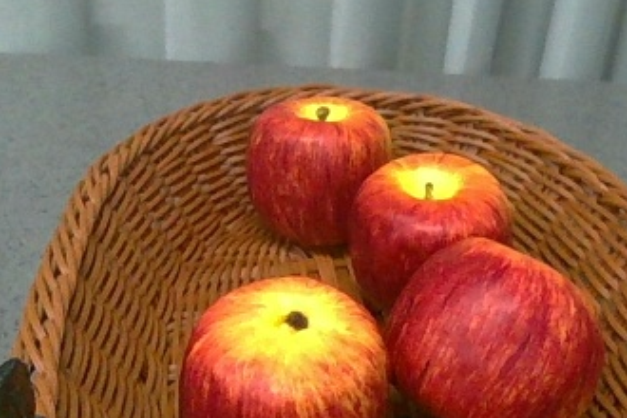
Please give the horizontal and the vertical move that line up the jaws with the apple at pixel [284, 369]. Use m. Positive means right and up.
[-0.006, -0.083]
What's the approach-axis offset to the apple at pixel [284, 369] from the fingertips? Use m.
0.088
